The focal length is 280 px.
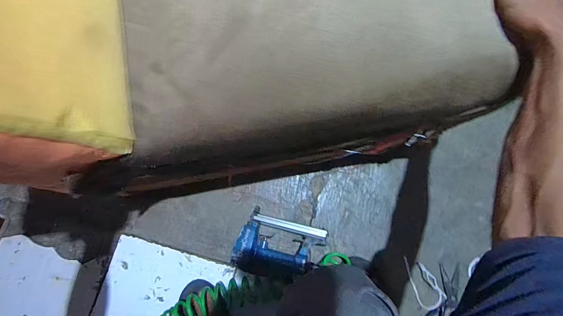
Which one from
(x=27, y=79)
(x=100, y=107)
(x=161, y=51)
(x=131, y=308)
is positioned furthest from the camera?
(x=131, y=308)

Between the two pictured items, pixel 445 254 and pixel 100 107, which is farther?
pixel 445 254

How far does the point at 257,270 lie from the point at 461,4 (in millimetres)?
601

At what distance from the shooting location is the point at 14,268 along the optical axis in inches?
25.94

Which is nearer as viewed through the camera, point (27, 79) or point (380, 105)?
point (27, 79)

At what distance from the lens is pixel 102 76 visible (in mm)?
332

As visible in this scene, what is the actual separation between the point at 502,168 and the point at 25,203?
3.181 ft

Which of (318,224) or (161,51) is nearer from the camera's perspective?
(161,51)

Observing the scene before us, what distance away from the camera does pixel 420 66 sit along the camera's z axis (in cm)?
37.7

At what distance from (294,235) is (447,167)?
1.375 ft

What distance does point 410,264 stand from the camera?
0.671m

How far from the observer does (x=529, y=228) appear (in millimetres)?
301

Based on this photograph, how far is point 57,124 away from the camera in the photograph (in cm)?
29.1

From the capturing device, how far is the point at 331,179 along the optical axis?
0.717 m

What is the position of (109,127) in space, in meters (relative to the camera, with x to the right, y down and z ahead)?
(-0.207, -0.037, 0.343)

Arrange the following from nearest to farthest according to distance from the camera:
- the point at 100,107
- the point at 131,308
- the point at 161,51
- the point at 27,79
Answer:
the point at 27,79
the point at 100,107
the point at 161,51
the point at 131,308

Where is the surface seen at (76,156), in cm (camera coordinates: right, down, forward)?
(-24.3, -0.2, 33.7)

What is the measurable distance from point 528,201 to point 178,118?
41.9 cm

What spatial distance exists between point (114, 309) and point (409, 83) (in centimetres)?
75.1

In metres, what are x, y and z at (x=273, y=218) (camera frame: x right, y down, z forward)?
(-0.018, 0.145, 0.682)

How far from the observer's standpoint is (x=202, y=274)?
663mm

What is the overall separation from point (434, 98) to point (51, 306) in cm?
88.0

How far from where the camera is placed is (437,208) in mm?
690
